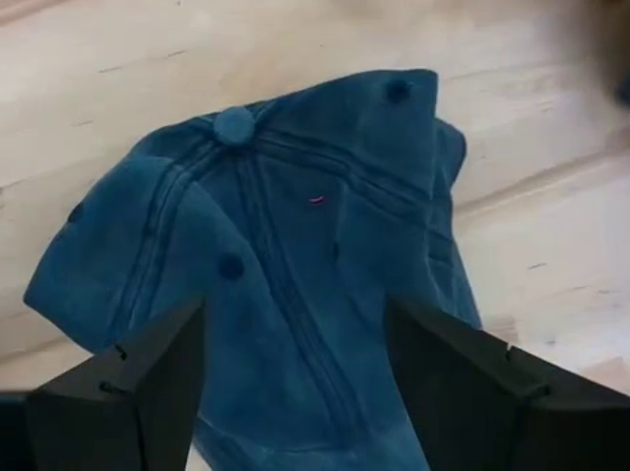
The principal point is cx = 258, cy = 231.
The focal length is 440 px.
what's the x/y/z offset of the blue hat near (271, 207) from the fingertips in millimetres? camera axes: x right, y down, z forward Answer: -4, -29, 82
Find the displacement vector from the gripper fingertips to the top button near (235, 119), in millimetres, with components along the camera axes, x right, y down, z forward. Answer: -20, -68, 81
